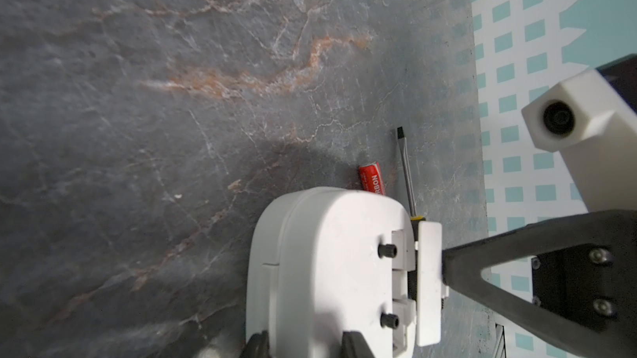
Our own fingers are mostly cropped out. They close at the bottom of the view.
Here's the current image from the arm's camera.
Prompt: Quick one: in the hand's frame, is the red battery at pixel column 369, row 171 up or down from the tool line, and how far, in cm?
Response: up 2.4 cm

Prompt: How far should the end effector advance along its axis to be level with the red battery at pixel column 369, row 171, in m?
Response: 0.107 m

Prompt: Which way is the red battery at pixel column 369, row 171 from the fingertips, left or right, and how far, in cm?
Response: right 4.7 cm

